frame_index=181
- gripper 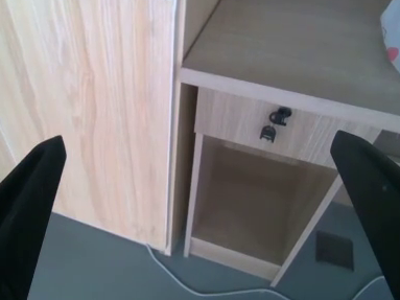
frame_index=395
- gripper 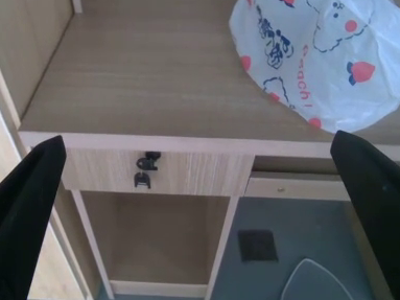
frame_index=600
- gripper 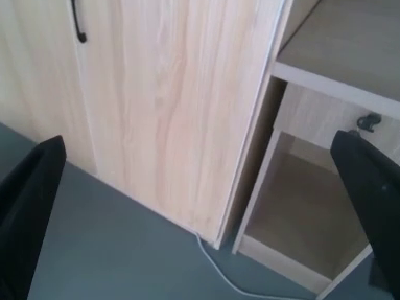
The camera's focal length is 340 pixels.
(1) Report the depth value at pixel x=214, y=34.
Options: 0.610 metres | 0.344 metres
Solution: 0.610 metres
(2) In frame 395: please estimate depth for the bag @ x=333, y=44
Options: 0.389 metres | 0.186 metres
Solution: 0.389 metres
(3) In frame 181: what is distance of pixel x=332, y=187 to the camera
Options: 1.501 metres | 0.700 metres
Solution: 0.700 metres
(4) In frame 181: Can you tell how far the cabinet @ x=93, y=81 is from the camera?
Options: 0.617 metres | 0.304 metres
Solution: 0.617 metres
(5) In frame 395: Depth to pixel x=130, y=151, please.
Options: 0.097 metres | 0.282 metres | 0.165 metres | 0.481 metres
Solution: 0.481 metres
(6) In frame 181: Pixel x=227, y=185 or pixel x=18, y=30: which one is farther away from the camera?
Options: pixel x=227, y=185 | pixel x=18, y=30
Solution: pixel x=227, y=185
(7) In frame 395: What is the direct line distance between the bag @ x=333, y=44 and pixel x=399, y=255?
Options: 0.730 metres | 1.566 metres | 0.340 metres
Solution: 0.340 metres
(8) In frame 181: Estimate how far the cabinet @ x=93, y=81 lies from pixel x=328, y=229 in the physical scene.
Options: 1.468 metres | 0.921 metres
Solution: 0.921 metres
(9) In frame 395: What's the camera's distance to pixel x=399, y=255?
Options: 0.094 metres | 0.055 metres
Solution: 0.094 metres
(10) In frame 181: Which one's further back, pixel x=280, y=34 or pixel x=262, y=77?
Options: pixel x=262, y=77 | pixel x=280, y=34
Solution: pixel x=280, y=34
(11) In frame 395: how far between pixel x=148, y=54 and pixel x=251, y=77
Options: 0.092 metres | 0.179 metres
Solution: 0.179 metres
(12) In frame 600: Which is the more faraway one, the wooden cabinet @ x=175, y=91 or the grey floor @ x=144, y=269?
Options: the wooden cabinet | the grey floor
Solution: the grey floor
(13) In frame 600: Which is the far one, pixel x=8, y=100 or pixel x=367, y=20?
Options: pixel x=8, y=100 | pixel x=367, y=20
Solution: pixel x=8, y=100
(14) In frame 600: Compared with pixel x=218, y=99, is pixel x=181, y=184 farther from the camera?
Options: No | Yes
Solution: Yes
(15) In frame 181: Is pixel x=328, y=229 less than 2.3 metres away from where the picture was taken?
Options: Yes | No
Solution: Yes
